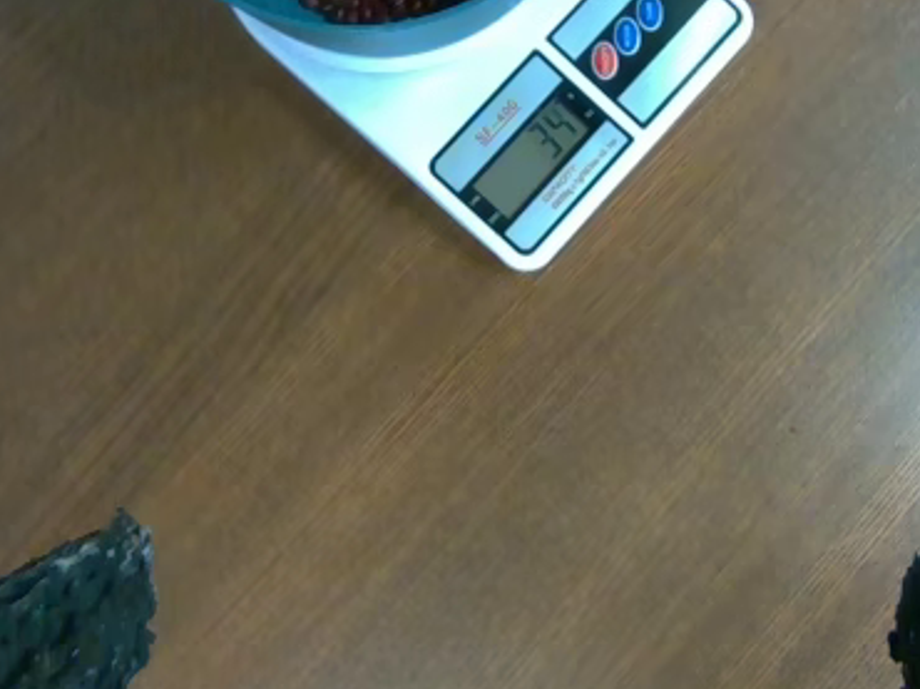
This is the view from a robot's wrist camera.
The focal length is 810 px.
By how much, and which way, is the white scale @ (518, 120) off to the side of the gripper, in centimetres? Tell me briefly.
0.8 centimetres left to line up with the white scale.
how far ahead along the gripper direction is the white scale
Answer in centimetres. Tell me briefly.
Looks like 26.1 centimetres.
